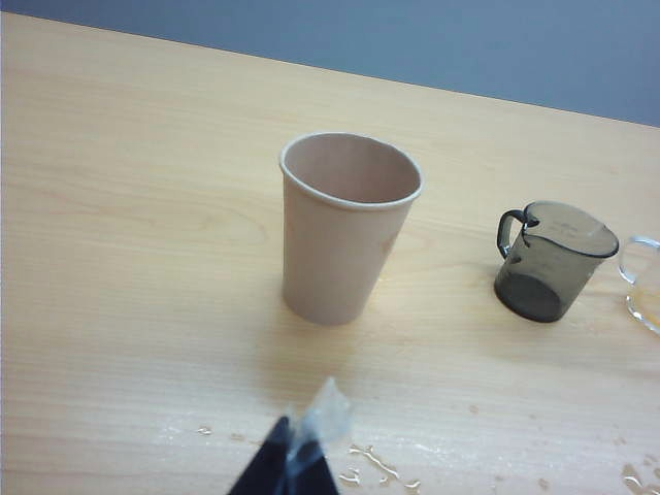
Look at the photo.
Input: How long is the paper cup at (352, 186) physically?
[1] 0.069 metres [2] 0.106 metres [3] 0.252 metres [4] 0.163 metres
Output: 2
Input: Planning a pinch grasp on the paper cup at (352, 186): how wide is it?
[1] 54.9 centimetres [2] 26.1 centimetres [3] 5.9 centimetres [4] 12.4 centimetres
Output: 3
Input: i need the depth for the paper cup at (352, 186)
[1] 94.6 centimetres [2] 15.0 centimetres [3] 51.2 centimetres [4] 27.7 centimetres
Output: 4
